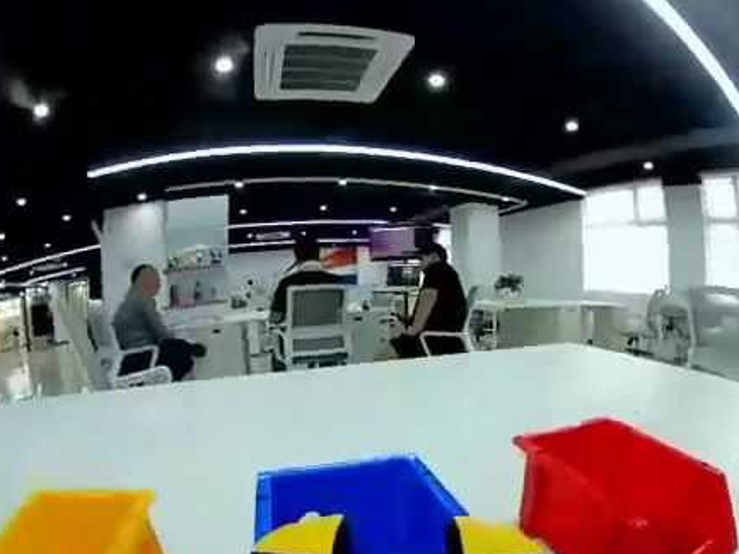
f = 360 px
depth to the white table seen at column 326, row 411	1.8 feet
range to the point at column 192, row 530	0.7 feet
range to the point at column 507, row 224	20.6 feet
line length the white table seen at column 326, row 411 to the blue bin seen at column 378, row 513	1.2 feet
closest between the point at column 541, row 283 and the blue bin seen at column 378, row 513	the blue bin seen at column 378, row 513
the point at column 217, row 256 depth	11.8 feet
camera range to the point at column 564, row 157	13.1 feet
